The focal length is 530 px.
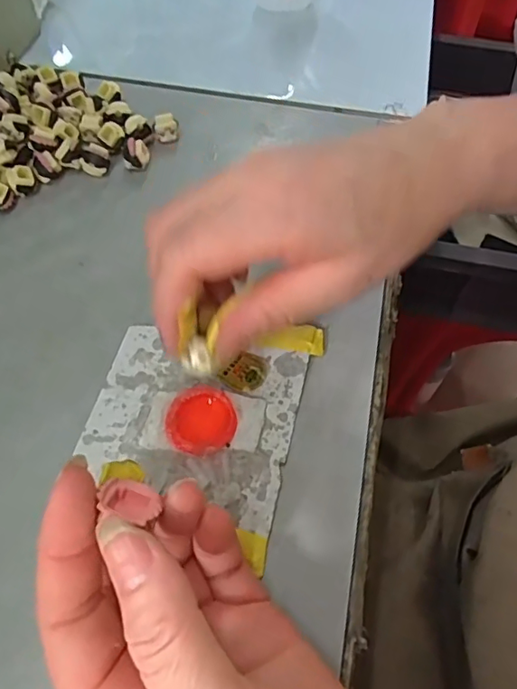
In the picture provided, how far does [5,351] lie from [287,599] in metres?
0.172

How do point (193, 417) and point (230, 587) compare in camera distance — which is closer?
point (230, 587)

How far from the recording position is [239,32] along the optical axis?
1.301 ft

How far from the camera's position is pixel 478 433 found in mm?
398

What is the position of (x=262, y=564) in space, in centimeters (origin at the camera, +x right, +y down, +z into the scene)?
(0.2, 8.6, 20.6)

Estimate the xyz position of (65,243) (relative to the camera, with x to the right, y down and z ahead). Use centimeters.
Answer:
(-10.6, -5.5, 28.9)

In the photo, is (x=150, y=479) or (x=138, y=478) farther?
(x=150, y=479)

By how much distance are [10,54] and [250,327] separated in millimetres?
294

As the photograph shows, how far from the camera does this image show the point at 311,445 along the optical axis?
0.233 m

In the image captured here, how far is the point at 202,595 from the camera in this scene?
7.19 inches

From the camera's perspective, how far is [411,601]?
29.8 centimetres

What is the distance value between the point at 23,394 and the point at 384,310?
18.1cm

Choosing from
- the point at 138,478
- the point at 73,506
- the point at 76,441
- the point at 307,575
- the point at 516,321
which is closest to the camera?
the point at 73,506

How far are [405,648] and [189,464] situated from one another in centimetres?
17.3

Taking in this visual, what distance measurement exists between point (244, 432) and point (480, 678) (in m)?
0.168

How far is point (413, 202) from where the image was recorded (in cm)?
19.7

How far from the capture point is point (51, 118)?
317 mm

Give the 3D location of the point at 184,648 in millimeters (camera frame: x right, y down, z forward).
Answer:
(-19, 78, 134)

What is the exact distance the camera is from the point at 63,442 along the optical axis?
0.753ft

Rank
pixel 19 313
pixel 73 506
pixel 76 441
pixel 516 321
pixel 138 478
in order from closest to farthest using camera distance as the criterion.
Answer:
1. pixel 73 506
2. pixel 138 478
3. pixel 76 441
4. pixel 19 313
5. pixel 516 321

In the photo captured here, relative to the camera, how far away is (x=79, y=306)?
10.51 inches

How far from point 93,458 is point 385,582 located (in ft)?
0.599

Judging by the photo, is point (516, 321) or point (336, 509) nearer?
point (336, 509)
